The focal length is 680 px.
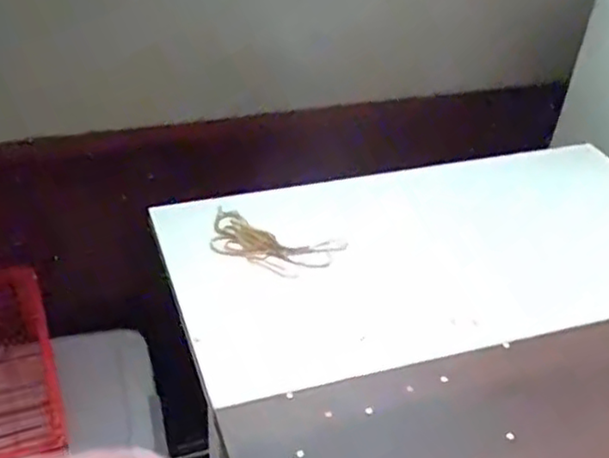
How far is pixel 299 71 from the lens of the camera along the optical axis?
1147mm

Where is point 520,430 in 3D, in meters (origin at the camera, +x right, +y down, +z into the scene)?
(0.165, 0.154, 0.527)

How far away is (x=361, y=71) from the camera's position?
3.990 ft

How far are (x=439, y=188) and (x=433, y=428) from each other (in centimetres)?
42.0

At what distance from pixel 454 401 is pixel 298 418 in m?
0.13

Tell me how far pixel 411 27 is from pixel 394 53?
0.199 ft

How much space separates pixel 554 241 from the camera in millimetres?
952

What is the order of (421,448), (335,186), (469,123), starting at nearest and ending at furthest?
(421,448), (335,186), (469,123)

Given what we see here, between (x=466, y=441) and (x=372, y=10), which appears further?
(x=372, y=10)

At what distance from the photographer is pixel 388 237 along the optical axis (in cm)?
88.8

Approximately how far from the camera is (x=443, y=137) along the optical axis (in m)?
1.06

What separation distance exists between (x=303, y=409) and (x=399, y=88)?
34.15 inches

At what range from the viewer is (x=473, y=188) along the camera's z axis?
0.90 metres

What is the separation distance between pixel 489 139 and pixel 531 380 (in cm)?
56.8

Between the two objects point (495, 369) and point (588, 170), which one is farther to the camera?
point (588, 170)

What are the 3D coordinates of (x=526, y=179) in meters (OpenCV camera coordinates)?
(0.292, -0.065, 0.916)

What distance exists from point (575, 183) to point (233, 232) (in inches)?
19.16

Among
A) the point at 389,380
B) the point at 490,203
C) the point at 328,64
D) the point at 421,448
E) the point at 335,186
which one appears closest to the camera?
the point at 421,448

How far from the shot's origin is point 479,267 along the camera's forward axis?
948mm

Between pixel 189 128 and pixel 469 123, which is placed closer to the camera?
pixel 189 128

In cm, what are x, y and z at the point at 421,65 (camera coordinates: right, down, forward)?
(20.7, -29.1, 124.0)

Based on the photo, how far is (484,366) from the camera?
58.0 cm

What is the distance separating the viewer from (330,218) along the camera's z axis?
0.85 metres
